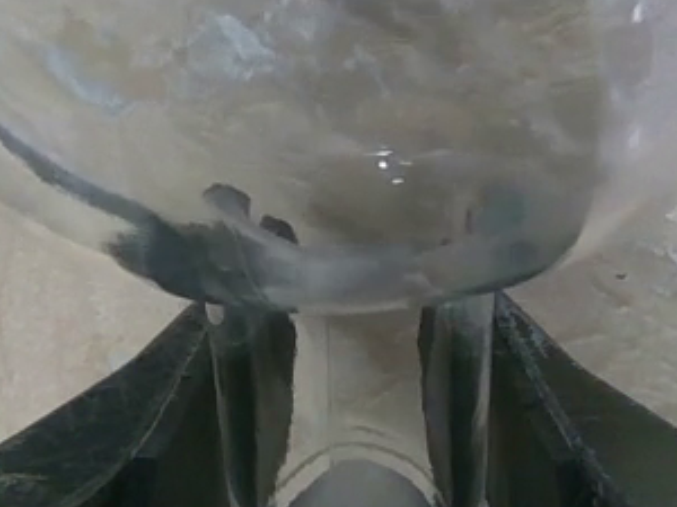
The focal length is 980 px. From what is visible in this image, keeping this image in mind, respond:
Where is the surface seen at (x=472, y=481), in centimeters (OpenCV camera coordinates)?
(1.6, 2.7, 12.1)

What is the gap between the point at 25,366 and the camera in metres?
0.18

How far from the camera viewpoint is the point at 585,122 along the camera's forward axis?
143mm

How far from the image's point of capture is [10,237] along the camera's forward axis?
0.565 ft

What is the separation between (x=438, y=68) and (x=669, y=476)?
0.08 meters

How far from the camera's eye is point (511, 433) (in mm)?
107

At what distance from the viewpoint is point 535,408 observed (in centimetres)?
9.9

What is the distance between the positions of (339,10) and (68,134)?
0.05m

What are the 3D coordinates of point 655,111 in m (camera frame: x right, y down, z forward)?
(0.046, -0.021, 0.141)

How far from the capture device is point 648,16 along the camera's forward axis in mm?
134

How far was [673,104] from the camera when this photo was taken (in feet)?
0.46

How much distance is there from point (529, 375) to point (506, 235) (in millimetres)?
45

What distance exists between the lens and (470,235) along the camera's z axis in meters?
0.15

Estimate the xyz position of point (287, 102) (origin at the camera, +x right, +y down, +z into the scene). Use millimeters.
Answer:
(-7, -23, 145)

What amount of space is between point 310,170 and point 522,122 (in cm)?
3.2

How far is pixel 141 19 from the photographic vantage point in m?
0.14
